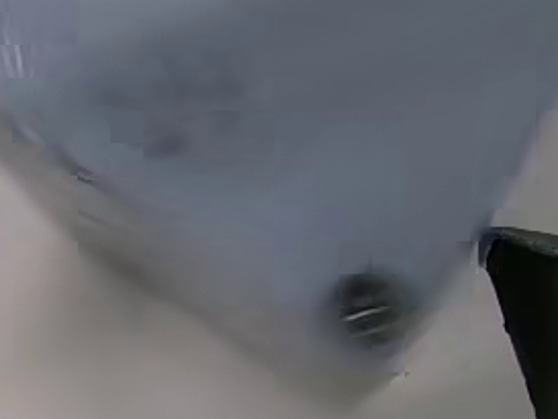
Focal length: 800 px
Input: Estimate how far from the lens the lid at (307, 45) is. Roughly is fine. Spell it out.
Output: Four inches.
Input: Please determine how far apart the spot at pixel (115, 33) and the spot at pixel (358, 291) are. Roughly is fine. Spell it out.
Output: Two inches.
Input: How far back from the lens is the spot at pixel (438, 203)? Roughly is fine. Spell it out.
Output: Four inches.
Input: Quick one: depth of the spot at pixel (391, 326)? Roughly is fine. Spell it out.
Output: Four inches.
